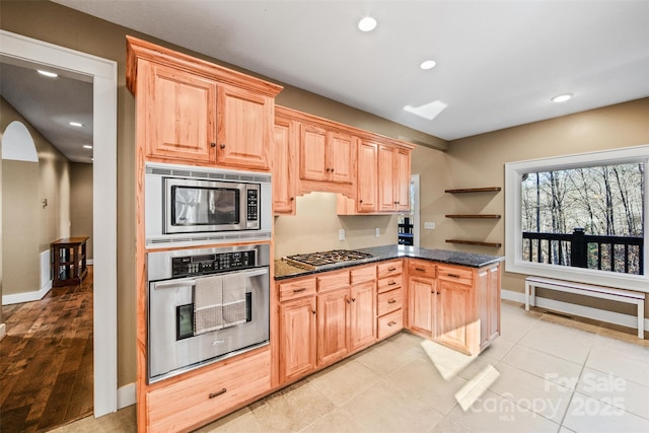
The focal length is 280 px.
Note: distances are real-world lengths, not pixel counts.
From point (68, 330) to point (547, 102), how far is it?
656cm

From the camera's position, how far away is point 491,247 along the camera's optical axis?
4.71 meters

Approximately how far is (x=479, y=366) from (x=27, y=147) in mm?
6937

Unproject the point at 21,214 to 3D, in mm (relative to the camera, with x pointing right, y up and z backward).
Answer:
(-4761, 32, -4355)

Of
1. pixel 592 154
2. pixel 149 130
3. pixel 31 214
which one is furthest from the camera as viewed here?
pixel 31 214

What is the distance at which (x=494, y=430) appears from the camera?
1868 mm

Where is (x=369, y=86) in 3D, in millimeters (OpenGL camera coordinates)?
(496, 1426, -3043)

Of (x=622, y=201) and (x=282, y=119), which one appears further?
(x=622, y=201)

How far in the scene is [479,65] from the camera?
8.56ft

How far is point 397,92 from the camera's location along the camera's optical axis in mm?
3180

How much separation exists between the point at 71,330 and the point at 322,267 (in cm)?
333

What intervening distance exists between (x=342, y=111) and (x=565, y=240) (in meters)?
4.22

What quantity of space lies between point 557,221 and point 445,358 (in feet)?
11.5

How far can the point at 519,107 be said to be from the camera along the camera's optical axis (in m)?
3.66

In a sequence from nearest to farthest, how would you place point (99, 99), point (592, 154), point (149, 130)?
point (149, 130) < point (99, 99) < point (592, 154)

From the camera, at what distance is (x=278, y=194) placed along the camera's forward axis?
254cm

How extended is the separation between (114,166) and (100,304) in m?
1.01

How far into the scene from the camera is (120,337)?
2.10 m

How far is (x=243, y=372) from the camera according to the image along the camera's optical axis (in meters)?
2.01

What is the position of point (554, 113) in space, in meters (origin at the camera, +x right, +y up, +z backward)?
(3.18, 1.43, -3.84)

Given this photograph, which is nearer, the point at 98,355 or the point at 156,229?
the point at 156,229

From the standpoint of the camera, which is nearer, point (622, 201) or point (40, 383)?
point (40, 383)

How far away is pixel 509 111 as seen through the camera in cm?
378
